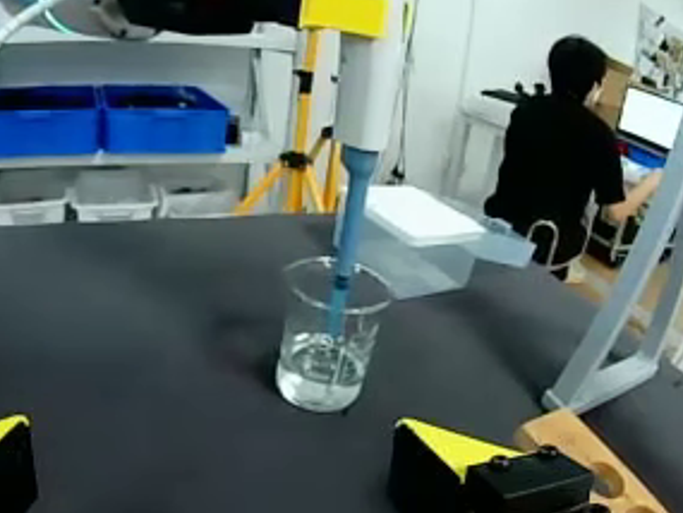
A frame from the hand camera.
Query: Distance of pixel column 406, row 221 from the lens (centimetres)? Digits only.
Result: 47.6
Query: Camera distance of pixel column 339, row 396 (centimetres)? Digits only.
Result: 31.4
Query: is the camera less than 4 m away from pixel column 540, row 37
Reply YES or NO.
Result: YES
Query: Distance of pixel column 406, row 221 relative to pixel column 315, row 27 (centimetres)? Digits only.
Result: 27.3
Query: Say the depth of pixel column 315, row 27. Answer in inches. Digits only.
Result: 8.8
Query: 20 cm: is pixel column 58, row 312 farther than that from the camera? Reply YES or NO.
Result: YES
